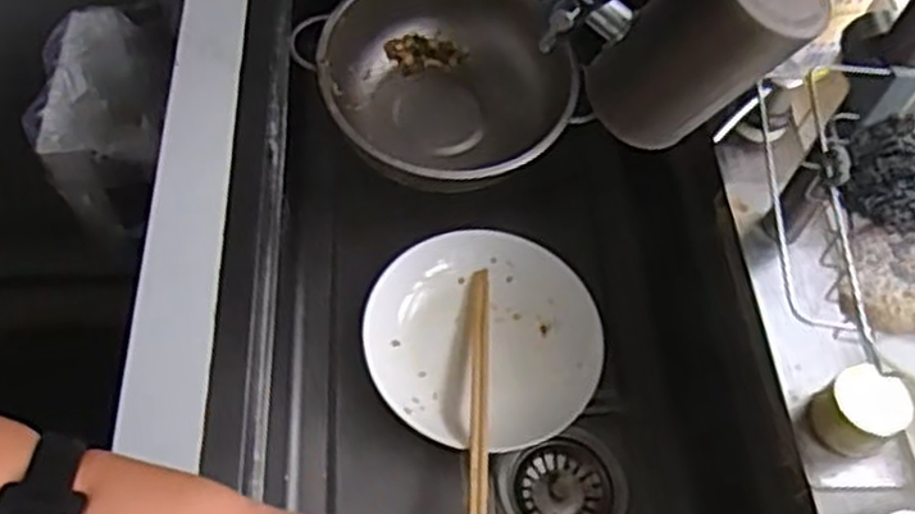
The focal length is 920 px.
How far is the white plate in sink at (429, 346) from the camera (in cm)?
81.1
